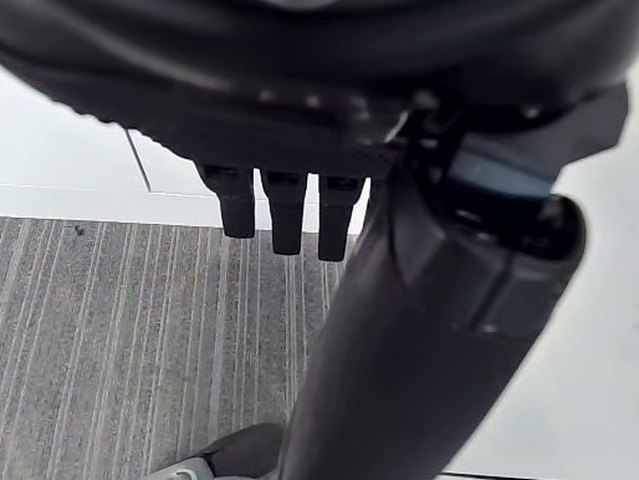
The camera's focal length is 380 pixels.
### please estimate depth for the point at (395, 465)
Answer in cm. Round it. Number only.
7

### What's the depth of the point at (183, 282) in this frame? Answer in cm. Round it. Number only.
64

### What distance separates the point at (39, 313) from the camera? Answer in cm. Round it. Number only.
59

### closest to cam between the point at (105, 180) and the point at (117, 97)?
point at (117, 97)

